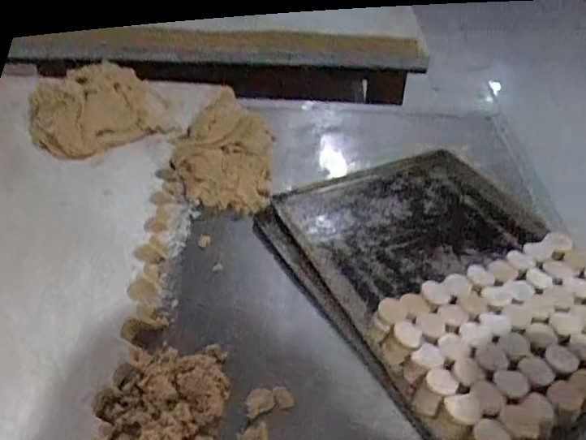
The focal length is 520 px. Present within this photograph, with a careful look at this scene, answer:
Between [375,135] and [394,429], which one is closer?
[394,429]

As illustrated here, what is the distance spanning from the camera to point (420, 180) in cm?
82.0

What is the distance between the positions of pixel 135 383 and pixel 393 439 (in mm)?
268

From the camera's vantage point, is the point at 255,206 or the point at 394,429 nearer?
the point at 394,429

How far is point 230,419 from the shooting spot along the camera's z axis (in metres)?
0.524

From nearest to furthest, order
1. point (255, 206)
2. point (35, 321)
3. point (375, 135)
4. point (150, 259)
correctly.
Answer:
point (35, 321) → point (150, 259) → point (255, 206) → point (375, 135)

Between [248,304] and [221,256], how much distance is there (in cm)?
9.5

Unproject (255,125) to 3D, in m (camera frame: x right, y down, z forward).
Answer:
(-0.065, -0.163, 0.898)

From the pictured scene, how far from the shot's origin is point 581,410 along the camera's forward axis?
51.6cm

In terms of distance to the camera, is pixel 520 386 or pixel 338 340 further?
pixel 338 340

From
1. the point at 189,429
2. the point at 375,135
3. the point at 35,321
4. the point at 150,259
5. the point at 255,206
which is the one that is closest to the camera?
the point at 189,429

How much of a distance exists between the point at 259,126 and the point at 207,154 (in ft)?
0.516

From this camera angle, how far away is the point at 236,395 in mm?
541

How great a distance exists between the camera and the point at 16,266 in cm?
63.7

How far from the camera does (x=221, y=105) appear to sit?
0.946 m

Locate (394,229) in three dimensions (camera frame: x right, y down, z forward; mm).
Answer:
(144, 13, 742)

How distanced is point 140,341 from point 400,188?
44.7cm

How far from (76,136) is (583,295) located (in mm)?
733

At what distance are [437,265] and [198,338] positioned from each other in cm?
32.2

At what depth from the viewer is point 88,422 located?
50.6 cm

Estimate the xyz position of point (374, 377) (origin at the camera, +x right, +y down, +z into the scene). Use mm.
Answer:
(87, 168, 558)

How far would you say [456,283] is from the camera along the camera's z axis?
2.018 feet

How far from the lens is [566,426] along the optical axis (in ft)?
1.651
